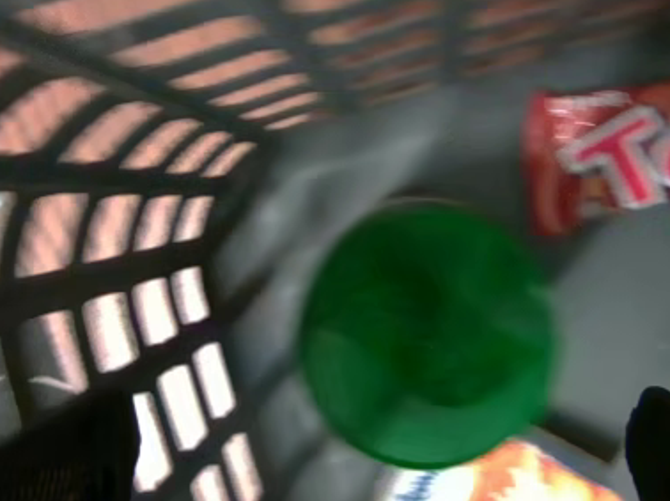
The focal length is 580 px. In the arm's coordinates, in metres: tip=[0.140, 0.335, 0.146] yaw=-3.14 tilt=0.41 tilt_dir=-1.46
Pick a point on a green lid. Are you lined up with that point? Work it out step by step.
Green lid: at (428, 344)
Spot straight below the gripper: (382, 348)
Error right in the picture ≈ 0.011 m
Error up in the picture ≈ 0.001 m
Picture right, in the arm's axes = (cos(yaw), sin(yaw)) = (cos(-3.14), sin(-3.14)) = (-1.000, -0.002)
Picture up, in the arm's axes = (-sin(yaw), cos(yaw)) = (0.002, -1.000)
Move = error right * picture right + error up * picture up = 0.011 * (-1.000, -0.002) + 0.001 * (0.002, -1.000) = (-0.011, -0.001) m
New position = tip + move = (0.140, 0.335) + (-0.011, -0.001) = (0.129, 0.334) m
Length of the move = sqrt((-0.011)^2 + (-0.001)^2) = 0.011 m
Lined up (within 0.02 m)? 0.011 < 0.02, so yes
